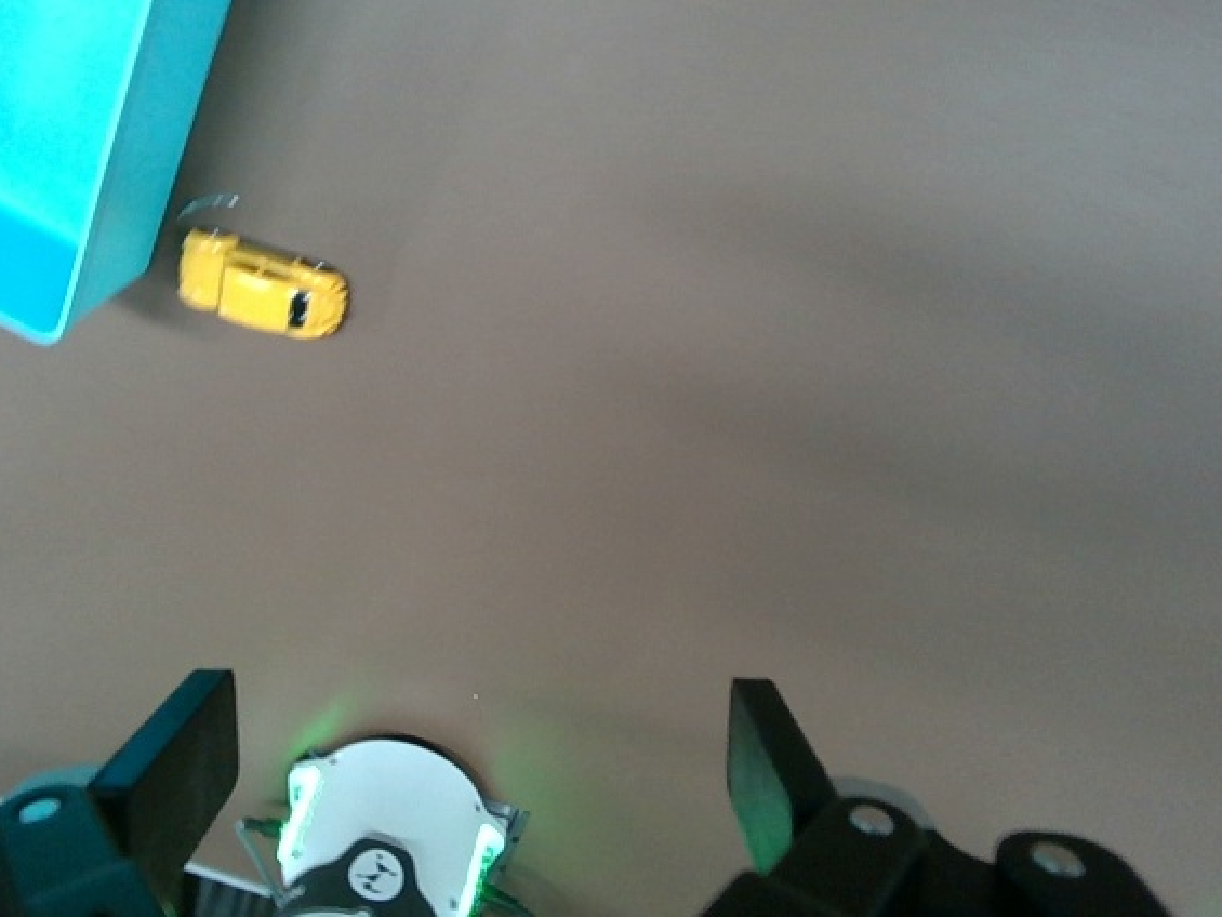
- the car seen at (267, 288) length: 10.6 cm
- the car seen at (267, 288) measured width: 5.2 cm
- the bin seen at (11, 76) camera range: 51.4 cm
